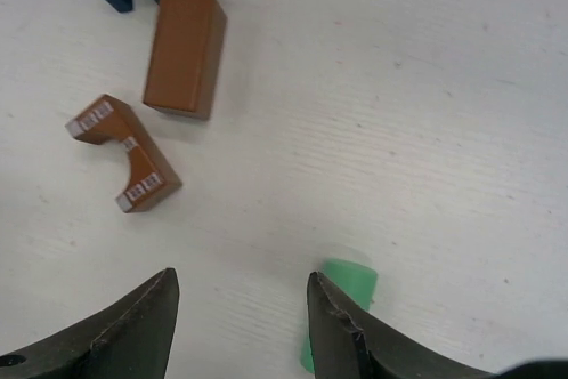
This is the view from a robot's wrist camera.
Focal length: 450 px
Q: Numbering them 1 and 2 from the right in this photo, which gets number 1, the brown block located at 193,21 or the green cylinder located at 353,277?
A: the green cylinder
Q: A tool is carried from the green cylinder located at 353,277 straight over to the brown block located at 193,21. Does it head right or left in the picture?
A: left
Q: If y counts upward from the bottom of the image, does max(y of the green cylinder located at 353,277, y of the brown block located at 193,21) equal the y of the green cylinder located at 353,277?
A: no
